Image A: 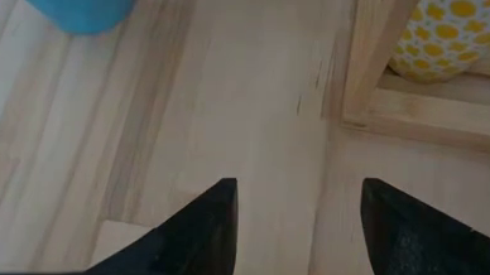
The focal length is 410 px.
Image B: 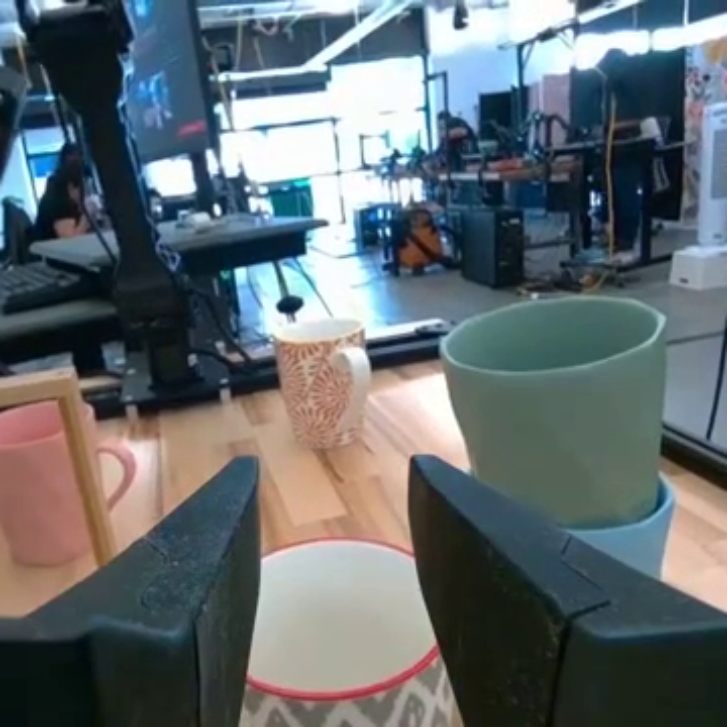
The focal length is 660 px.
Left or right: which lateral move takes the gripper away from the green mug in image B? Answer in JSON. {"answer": "left"}
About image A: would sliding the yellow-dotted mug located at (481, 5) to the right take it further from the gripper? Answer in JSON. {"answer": true}
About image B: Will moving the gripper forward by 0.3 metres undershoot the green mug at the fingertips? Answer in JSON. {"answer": false}
